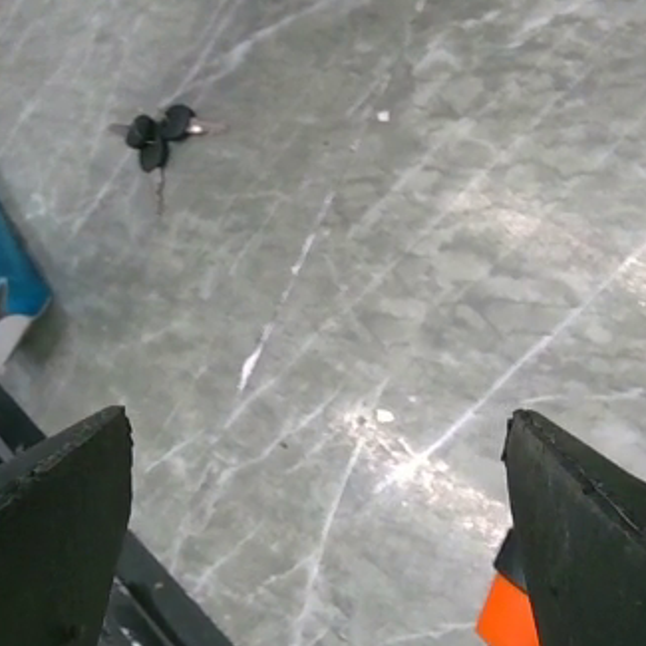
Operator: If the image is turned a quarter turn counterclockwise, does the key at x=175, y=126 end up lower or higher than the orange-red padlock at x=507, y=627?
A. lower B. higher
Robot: A
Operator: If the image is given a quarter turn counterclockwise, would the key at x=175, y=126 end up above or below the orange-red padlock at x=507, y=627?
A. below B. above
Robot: A
